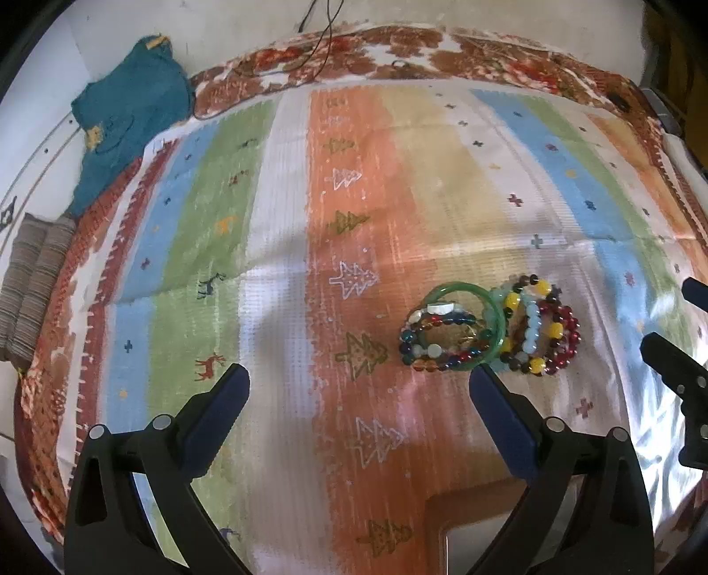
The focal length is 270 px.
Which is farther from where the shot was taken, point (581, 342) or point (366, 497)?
point (581, 342)

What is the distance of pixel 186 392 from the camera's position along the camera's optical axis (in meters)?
0.202

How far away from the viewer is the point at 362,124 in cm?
34.5

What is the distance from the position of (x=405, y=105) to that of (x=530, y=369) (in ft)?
1.381

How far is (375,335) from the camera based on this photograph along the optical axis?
21.7cm

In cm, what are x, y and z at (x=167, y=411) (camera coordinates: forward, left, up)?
(19.3, 18.3, -11.4)

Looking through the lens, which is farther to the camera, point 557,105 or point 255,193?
point 557,105

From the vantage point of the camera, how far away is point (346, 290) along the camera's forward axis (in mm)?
236

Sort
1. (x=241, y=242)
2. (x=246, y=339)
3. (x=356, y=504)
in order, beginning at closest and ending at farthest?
(x=356, y=504), (x=246, y=339), (x=241, y=242)

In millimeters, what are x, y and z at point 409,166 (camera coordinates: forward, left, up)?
(297, -60, 149)

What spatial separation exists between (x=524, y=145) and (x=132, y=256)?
0.601 meters

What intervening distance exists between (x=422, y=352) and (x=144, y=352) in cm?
28.2

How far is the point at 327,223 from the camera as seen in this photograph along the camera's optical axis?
26.8 cm

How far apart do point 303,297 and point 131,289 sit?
0.811ft

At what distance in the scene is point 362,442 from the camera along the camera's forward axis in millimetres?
177

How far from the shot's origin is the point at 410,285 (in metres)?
0.233

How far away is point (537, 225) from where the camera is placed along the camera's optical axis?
0.245 meters
